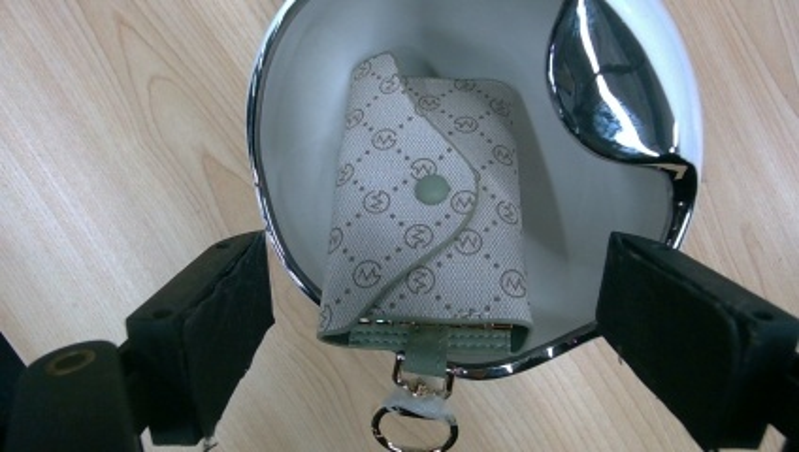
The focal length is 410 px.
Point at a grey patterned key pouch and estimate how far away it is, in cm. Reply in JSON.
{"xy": [424, 287], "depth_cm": 11.8}
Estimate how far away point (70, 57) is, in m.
0.188
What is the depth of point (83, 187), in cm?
19.4
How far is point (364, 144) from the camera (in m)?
0.130
